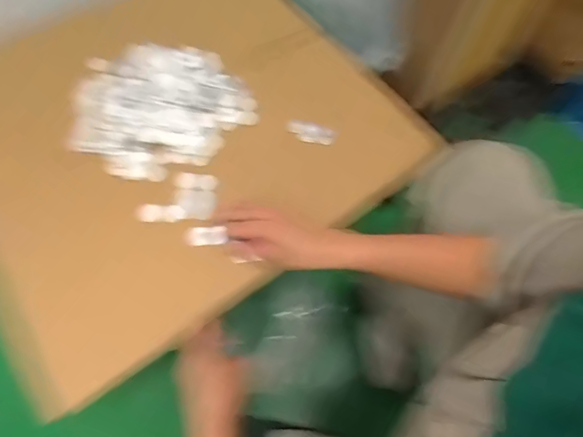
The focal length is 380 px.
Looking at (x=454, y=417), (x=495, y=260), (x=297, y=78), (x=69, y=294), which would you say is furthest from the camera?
(x=297, y=78)

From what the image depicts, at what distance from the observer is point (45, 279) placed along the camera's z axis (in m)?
0.461

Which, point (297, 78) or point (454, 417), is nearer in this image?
point (454, 417)

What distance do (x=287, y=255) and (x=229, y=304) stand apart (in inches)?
3.76

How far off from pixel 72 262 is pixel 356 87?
478 millimetres

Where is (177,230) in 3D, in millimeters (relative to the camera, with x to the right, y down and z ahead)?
(-154, 16, 518)

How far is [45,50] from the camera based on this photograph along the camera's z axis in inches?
28.75

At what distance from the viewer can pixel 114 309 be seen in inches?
18.26

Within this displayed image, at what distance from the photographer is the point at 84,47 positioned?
2.376 feet

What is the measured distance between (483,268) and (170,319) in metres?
0.361

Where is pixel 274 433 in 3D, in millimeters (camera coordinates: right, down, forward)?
(-28, 360, 642)

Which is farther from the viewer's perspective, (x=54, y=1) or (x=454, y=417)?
(x=54, y=1)

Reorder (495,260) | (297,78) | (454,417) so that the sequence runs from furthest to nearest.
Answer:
(297,78) > (495,260) > (454,417)

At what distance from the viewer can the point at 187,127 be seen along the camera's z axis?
59.5cm

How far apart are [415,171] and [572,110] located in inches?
28.04

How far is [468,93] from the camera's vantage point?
978 millimetres

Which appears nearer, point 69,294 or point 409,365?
point 69,294

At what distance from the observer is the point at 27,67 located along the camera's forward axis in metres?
0.743

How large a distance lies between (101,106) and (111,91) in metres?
0.036

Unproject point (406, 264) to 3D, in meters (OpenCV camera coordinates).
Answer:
(0.131, 0.052, 0.437)

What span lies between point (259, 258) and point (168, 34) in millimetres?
446

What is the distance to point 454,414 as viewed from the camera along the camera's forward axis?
29.7cm

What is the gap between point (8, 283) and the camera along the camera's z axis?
456mm
